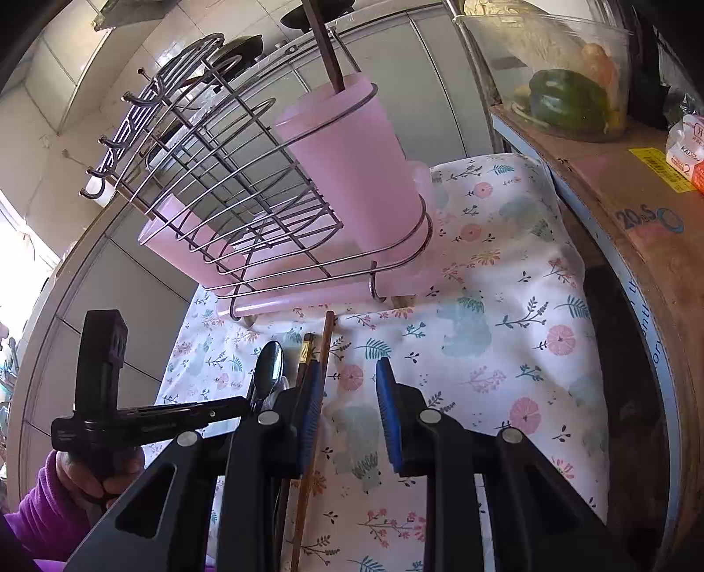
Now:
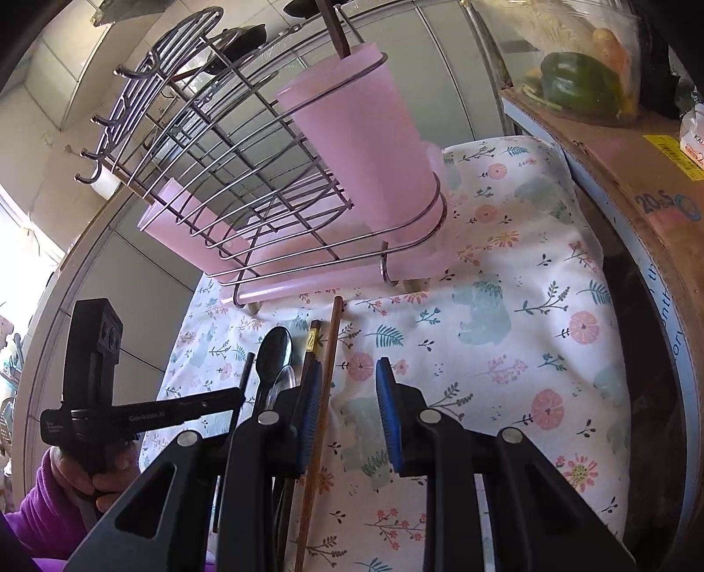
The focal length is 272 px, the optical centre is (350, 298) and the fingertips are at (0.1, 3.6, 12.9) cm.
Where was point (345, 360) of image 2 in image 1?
[336, 371]
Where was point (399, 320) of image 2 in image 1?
[387, 333]
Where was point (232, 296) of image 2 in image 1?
[228, 309]
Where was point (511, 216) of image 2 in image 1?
[495, 234]
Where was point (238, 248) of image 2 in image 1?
[235, 264]
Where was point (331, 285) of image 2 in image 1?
[323, 300]
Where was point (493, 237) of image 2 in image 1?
[477, 255]
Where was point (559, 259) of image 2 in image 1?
[538, 276]
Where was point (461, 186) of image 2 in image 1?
[448, 205]
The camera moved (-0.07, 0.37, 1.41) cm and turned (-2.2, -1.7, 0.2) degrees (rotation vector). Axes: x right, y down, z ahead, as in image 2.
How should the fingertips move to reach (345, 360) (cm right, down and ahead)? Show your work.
Match in image 1: (336, 371)
Lens distortion: small
With the camera's turn undone = (336, 371) rotated by (2.2, 1.7, -0.2) degrees = (344, 360)
Disparity in x = 344 - 345 = -1 px, too small to triangulate
Estimated depth ≈ 20.7 cm
Right of the camera = (x - centre x) · depth / focal length = (345 - 350) · 20.7 / 272 = -0.4 cm
Down from the camera = (y - centre y) · depth / focal length = (360 - 298) · 20.7 / 272 = 4.7 cm
From the fingertips = (right, down, depth) - fingertips = (-0.4, 4.7, 20.7) - (0.1, 3.6, 12.9) = (-0.5, 1.1, 7.8) cm
Between the fingers? no
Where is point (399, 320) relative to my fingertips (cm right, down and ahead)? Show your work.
Match in image 1: (387, 333)
Lens distortion: small
With the camera's turn undone = (387, 333) rotated by (2.2, 1.7, -0.2) degrees = (395, 322)
Disparity in x = 395 - 399 = -4 px, too small to triangulate
Estimated depth ≈ 20.3 cm
Right of the camera = (x - centre x) · depth / focal length = (399 - 350) · 20.3 / 272 = 3.7 cm
Down from the camera = (y - centre y) · depth / focal length = (320 - 298) · 20.3 / 272 = 1.6 cm
From the fingertips = (right, down, depth) - fingertips = (3.7, 1.6, 20.3) - (0.1, 3.6, 12.9) = (3.6, -2.0, 7.4) cm
Between the fingers? no
